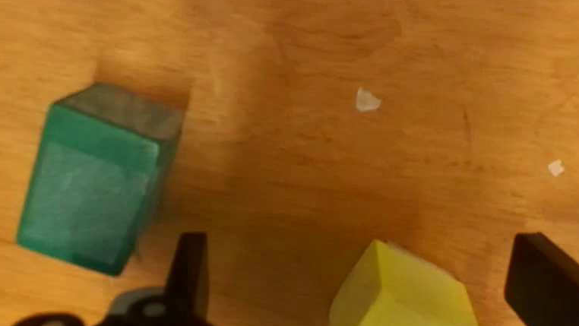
Query: Identify the one closer to the camera: the surface at (321, 54) or the surface at (108, 219).
Result: the surface at (108, 219)
Query: Give me the depth of the surface at (253, 206).
Result: 17.5 centimeters
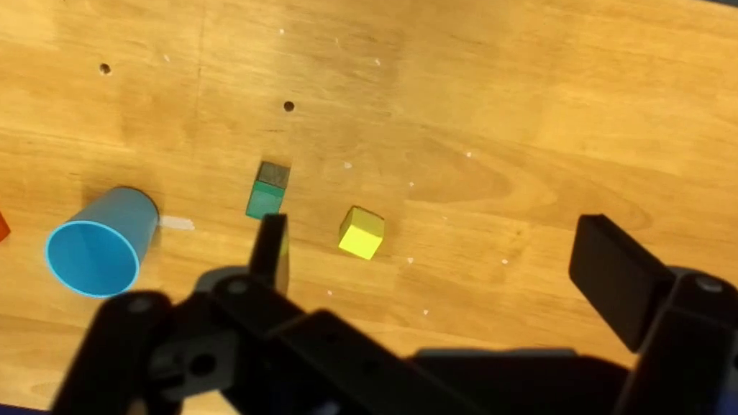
Query: Identify the one closer to the camera: the surface at (180, 42) or the surface at (483, 349).
Result: the surface at (180, 42)
Query: Give me the depth of the surface at (711, 143).
Result: 48.1 centimeters
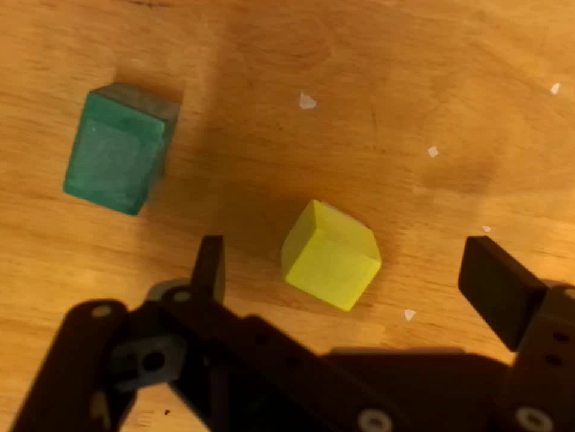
Query: Give me the depth of the surface at (119, 29).
Result: 17.0 centimeters
